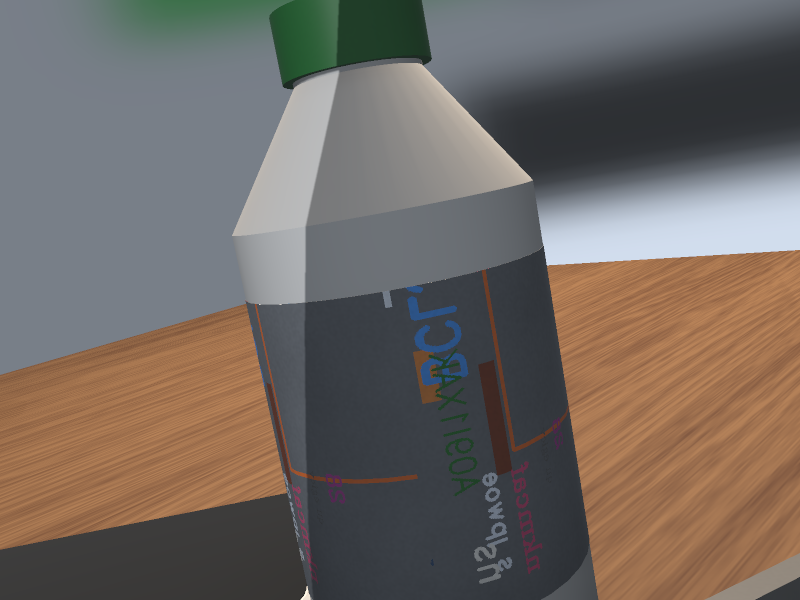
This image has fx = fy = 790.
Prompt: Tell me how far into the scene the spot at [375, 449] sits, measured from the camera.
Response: 138 mm

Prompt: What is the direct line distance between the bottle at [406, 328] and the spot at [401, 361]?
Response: 6 mm

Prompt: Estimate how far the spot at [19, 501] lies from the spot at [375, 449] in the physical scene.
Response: 228 mm

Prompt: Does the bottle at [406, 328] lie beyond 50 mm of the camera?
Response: yes

